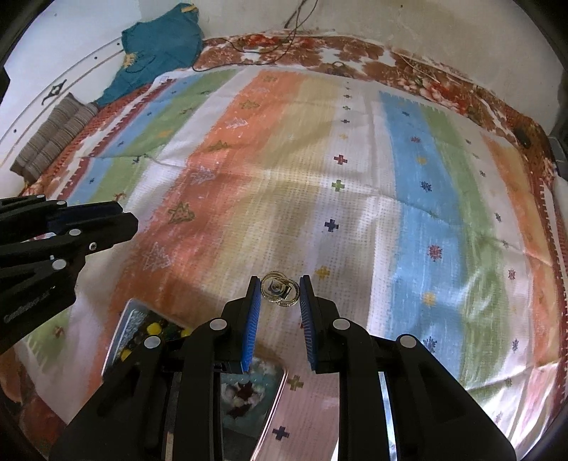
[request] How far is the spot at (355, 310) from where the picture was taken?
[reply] 0.194 m
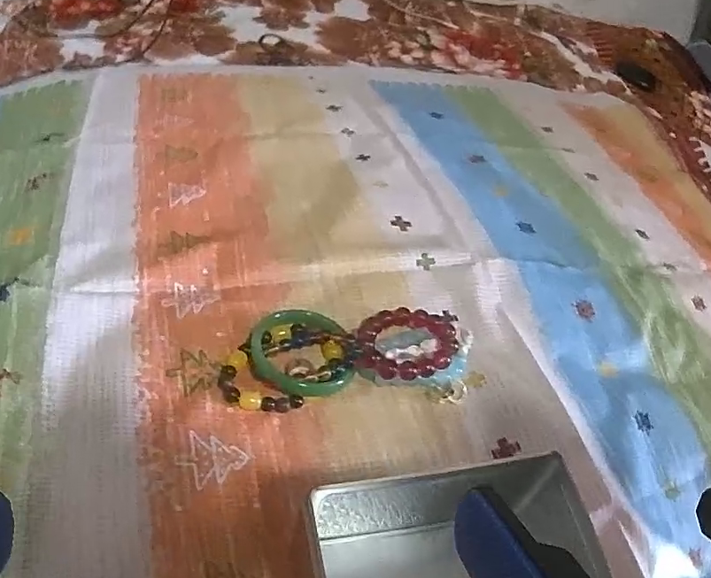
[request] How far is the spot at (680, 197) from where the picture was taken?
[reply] 0.704 m
